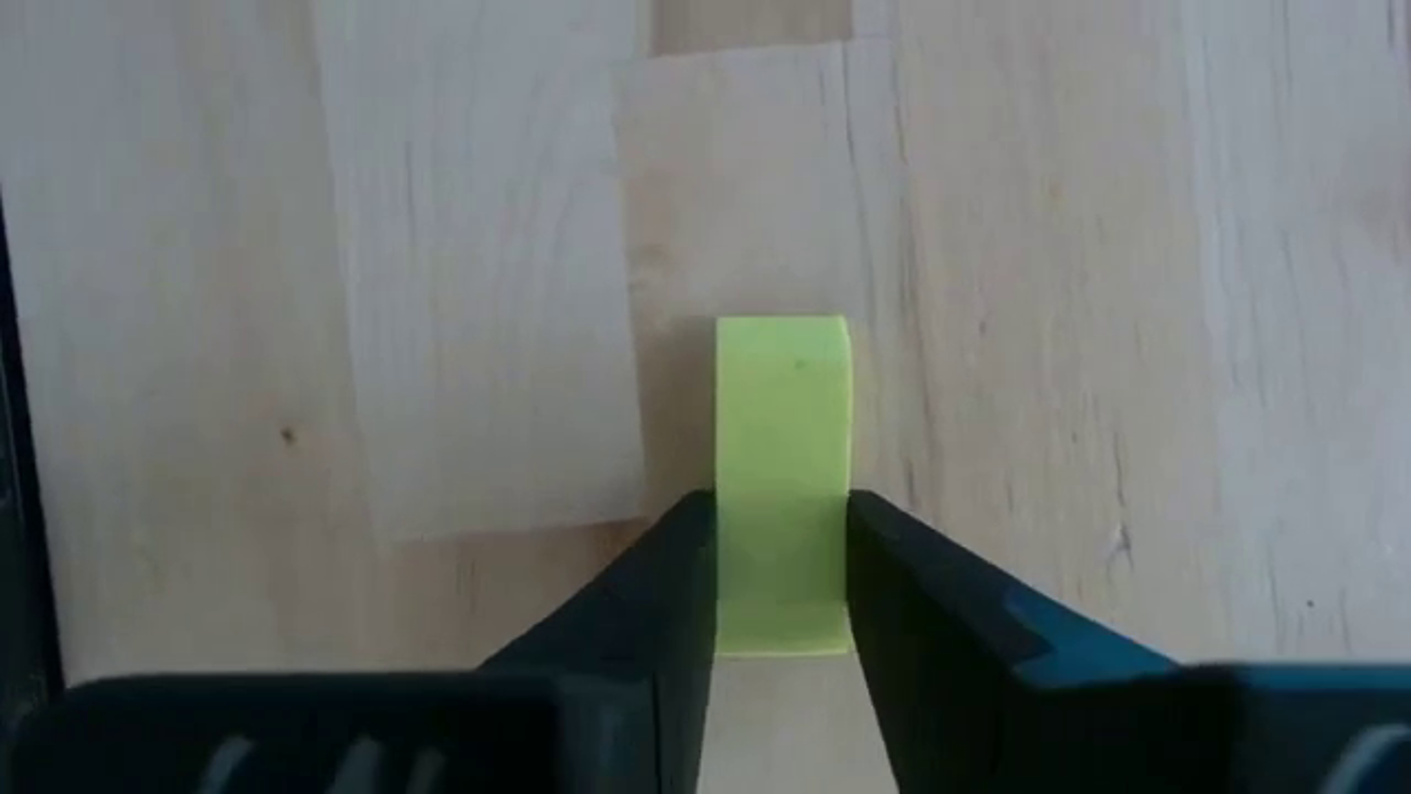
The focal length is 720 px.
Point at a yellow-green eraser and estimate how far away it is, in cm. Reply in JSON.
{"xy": [781, 353], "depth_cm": 9.1}
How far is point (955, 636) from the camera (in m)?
0.066
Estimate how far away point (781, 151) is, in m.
0.101
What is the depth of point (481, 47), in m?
0.100
